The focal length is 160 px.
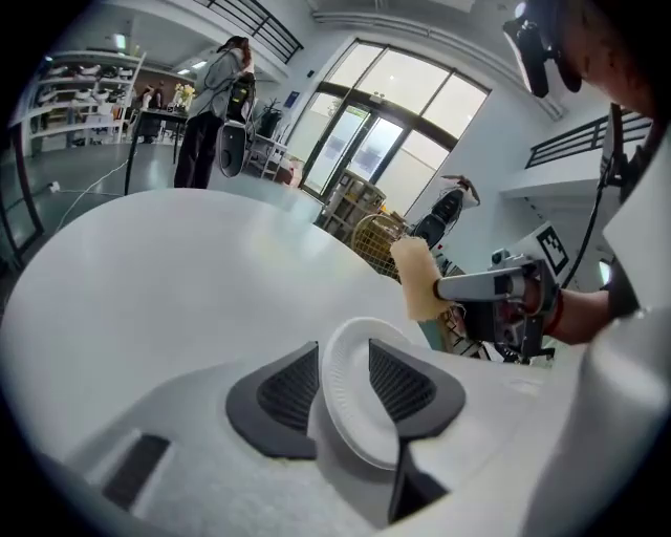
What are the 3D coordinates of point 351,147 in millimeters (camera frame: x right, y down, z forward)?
(231, -2628, 3045)

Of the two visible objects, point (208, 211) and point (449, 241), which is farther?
point (449, 241)

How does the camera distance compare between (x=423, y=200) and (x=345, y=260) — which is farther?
(x=423, y=200)

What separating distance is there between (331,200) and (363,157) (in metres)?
1.869

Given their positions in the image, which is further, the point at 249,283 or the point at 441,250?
the point at 441,250

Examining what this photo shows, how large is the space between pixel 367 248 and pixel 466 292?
2.431 metres

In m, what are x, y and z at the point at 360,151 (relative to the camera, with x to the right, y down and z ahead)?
(0.413, -2.514, 3.045)

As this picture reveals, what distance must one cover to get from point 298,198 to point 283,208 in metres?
0.813

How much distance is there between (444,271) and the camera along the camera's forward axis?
2.798m

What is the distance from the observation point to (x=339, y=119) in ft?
9.496

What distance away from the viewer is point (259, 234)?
220 millimetres

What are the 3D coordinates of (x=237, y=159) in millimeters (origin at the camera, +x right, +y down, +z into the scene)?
(-866, -886, 1044)

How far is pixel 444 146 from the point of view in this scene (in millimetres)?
2406

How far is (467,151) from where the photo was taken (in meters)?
2.118

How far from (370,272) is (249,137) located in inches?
175.03

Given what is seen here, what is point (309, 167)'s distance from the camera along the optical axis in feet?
11.202

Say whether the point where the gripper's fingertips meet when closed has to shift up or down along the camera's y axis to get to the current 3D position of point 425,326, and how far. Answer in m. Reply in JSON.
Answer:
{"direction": "down", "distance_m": 0.810}

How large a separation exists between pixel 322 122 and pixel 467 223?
12.805 feet

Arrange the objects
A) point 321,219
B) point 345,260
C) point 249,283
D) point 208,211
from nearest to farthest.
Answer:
1. point 249,283
2. point 208,211
3. point 345,260
4. point 321,219

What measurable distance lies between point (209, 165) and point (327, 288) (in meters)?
1.664

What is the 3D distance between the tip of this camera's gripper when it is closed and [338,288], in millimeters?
126

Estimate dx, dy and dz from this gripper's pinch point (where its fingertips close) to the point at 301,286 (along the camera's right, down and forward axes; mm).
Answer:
(-58, -27, 84)

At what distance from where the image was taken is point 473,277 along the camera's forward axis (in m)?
0.133

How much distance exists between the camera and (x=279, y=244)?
0.230 meters

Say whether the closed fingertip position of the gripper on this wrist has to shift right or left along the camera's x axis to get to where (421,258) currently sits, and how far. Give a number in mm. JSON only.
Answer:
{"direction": "right", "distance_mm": 86}

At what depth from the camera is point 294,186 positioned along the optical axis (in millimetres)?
3384

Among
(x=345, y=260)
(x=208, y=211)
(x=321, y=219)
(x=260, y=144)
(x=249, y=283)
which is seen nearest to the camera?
(x=249, y=283)
